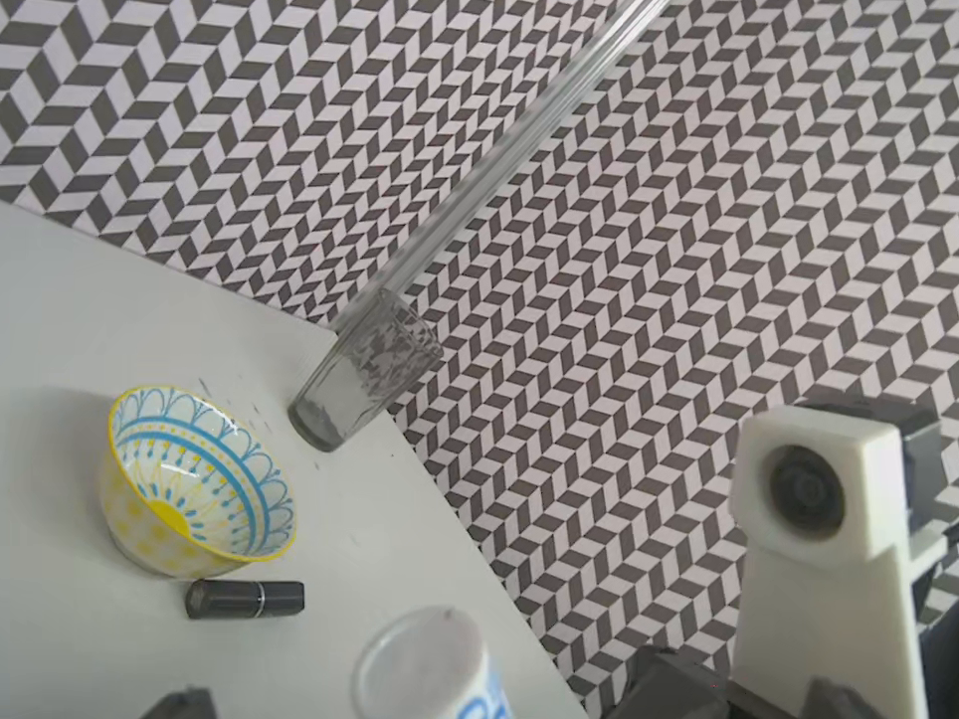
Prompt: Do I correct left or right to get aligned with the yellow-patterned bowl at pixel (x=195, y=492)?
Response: That's left.

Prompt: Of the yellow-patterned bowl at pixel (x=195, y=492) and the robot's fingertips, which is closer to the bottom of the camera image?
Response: The robot's fingertips are closer to the bottom edge than the yellow-patterned bowl at pixel (x=195, y=492).

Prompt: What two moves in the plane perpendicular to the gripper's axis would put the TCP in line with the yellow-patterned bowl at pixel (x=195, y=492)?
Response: Move the gripper 0.182 meters to the left and 0.191 meters down.

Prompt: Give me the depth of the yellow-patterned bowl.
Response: Around 0.423 meters.

